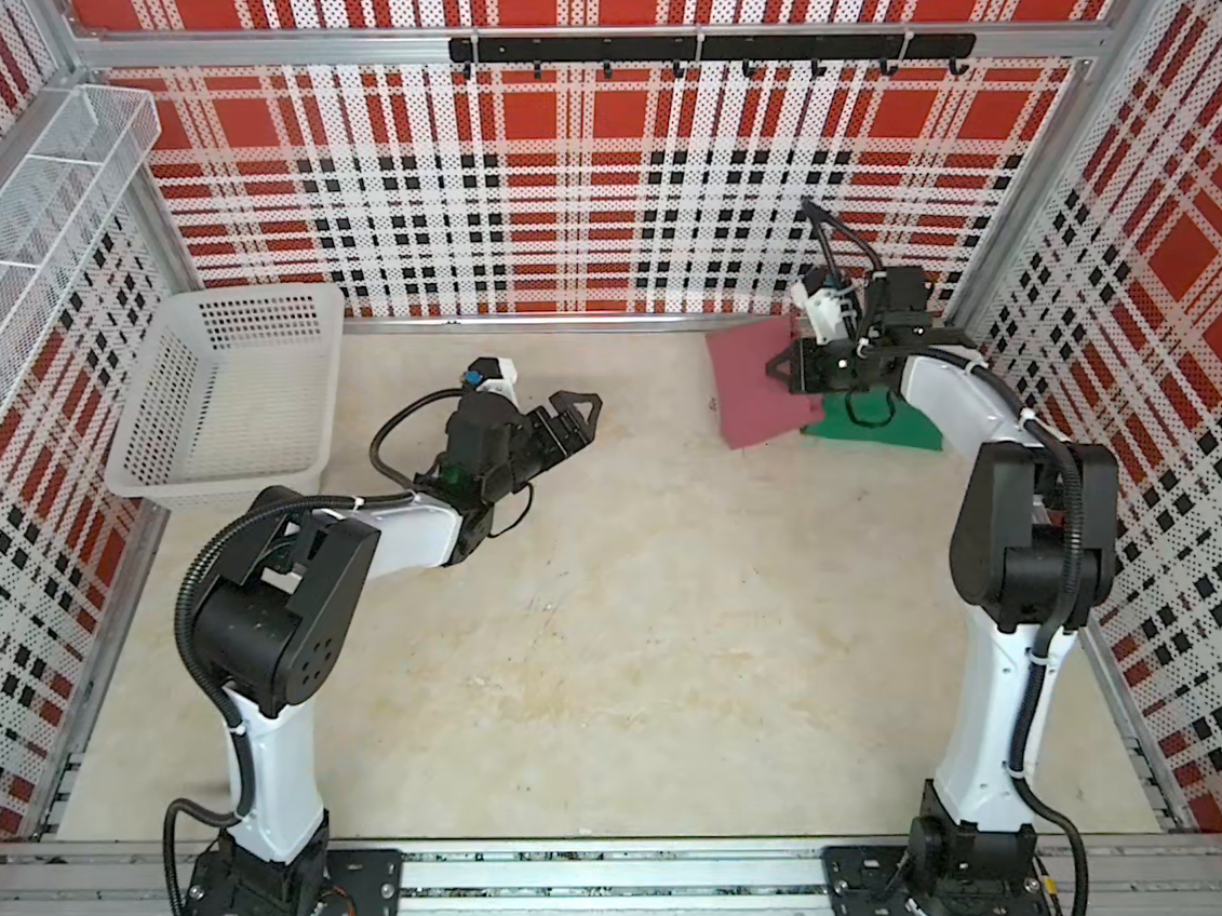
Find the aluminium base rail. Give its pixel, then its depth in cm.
(136, 891), 76.4 cm
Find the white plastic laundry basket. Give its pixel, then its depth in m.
(233, 389), 1.159 m
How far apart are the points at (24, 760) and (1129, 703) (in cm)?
123.4
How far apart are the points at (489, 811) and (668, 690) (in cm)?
22.6
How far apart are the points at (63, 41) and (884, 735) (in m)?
1.184
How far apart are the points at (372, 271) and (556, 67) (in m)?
0.438
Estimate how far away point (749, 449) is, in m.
1.074
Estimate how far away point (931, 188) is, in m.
1.092
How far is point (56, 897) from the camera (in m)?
0.759
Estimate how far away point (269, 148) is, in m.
1.047
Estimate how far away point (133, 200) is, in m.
1.047
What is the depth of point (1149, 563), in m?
0.890
